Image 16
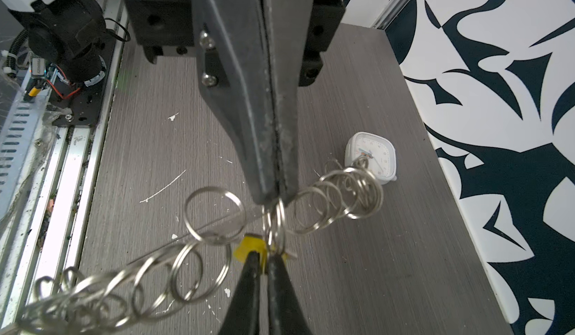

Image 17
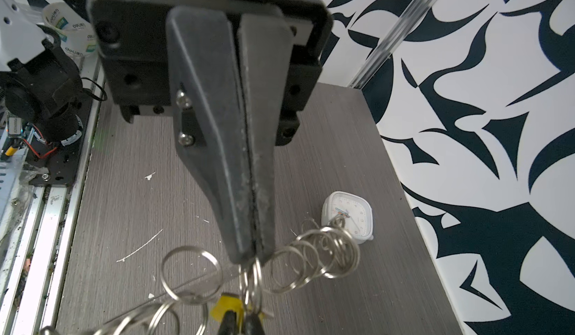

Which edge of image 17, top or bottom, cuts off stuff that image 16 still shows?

bottom

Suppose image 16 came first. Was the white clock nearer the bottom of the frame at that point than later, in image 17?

no

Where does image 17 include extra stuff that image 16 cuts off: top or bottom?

top

